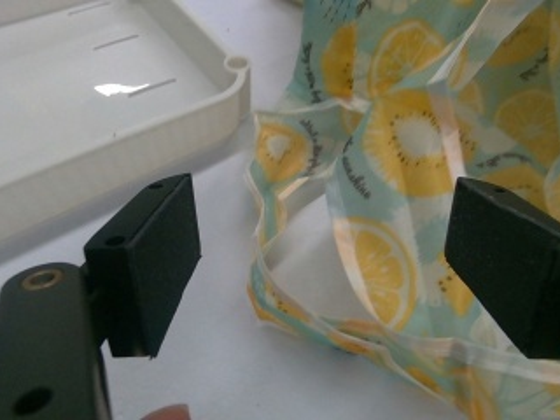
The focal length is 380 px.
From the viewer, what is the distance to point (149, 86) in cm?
27.0

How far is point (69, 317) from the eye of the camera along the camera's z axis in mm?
62

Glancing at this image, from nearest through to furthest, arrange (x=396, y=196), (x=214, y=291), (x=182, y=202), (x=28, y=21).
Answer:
1. (x=182, y=202)
2. (x=396, y=196)
3. (x=214, y=291)
4. (x=28, y=21)

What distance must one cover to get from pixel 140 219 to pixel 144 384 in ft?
0.380

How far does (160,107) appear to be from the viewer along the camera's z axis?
25.9 cm

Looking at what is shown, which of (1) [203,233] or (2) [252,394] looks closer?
(2) [252,394]

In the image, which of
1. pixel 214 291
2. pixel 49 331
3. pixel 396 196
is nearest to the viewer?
pixel 49 331

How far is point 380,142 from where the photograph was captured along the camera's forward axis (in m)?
0.153

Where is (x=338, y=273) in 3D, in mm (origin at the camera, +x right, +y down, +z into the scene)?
(31, 34, 199)

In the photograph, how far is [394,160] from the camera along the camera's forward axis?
0.497 ft

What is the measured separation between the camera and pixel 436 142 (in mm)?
144

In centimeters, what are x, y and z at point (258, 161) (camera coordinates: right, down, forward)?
(-1.2, -2.7, 21.2)

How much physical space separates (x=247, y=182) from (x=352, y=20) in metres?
0.100

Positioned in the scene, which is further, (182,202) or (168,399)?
(168,399)

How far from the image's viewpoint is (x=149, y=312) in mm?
79

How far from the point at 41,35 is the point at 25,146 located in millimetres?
116

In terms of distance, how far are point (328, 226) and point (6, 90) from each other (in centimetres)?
23.5

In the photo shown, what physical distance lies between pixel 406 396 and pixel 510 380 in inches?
2.17

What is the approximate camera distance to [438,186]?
143mm

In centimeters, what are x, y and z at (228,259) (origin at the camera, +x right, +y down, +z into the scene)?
(-2.7, 2.6, 20.1)

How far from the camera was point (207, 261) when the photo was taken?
20.0 centimetres

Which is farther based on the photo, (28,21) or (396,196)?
(28,21)

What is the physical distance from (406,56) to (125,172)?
168 mm
